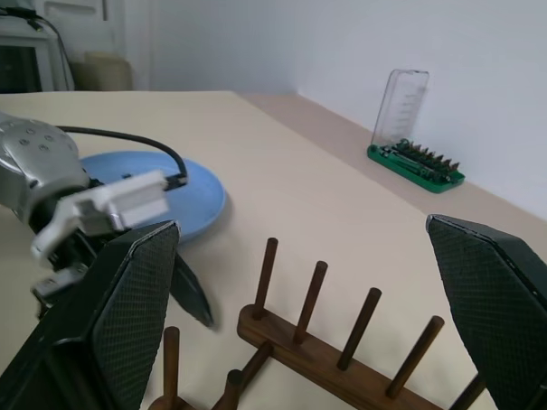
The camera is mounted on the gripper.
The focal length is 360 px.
- Which one is more distant from the lens: the spot at pixel <211, 349> or the blue plate at <194, 196>? Use a full sentence.
- Given the spot at pixel <211, 349> and the blue plate at <194, 196>, the farther one from the lens is the blue plate at <194, 196>.
- Which one is more distant from the lens: the spot at pixel <242, 249> or the spot at pixel <61, 245>? Use a full sentence.
- Given the spot at pixel <242, 249> and the spot at pixel <61, 245>, the farther one from the lens is the spot at pixel <242, 249>.
- Which one is more distant from the lens: the spot at pixel <381, 152> or the spot at pixel <379, 400>? Use a full sentence.
- Given the spot at pixel <381, 152> and the spot at pixel <379, 400>, the farther one from the lens is the spot at pixel <381, 152>.
- Which one is more distant from the lens: the spot at pixel <212, 273> or the spot at pixel <354, 371>? Use a full sentence.
- Given the spot at pixel <212, 273> and the spot at pixel <354, 371>, the farther one from the lens is the spot at pixel <212, 273>.
- If I drew a straight line from the blue plate at <194, 196> to the spot at pixel <381, 152>, how long would it be in mm? Use a full sentence.
- The straight-line distance between the blue plate at <194, 196> and the spot at pixel <381, 152> is 381 mm.
- For the log: distance between the spot at pixel <61, 245> and the spot at pixel <354, 371> in mm? Use a full sentence.
- The spot at pixel <354, 371> lies at a distance from the spot at pixel <61, 245> of about 217 mm.
